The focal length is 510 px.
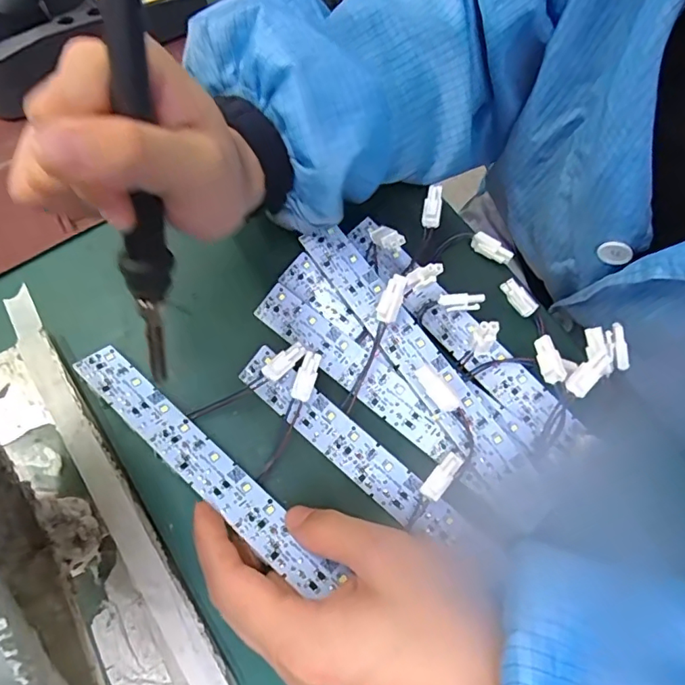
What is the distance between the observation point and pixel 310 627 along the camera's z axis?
19.2 cm

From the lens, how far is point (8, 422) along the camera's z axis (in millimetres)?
279

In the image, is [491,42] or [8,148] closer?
[491,42]

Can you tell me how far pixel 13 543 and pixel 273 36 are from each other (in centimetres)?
26.0

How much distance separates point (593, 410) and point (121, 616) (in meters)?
0.27

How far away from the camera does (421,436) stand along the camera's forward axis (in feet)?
0.91

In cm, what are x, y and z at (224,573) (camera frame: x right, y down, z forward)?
(-4.9, 9.6, 20.9)

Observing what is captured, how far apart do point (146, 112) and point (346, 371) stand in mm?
163

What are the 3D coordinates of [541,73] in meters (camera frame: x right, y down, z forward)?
(0.125, -0.170, 0.319)

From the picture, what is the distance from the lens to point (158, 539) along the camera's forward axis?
262 mm

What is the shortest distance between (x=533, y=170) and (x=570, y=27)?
0.321ft

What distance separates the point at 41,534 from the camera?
23.6 centimetres

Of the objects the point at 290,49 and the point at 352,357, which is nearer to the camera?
the point at 290,49

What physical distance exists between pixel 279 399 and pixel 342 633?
12.6 cm

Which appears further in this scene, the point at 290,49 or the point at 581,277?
the point at 581,277

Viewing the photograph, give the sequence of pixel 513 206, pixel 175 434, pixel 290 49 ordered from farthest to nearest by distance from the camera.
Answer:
1. pixel 513 206
2. pixel 175 434
3. pixel 290 49

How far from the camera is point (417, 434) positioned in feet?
0.91

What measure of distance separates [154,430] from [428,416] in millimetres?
147

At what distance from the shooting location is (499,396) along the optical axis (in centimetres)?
28.7

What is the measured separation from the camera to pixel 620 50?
0.30 metres

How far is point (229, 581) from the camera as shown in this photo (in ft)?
0.68

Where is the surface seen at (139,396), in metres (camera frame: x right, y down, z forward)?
(-0.112, 0.030, 0.278)

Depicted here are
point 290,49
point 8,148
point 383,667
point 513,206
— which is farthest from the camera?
point 513,206
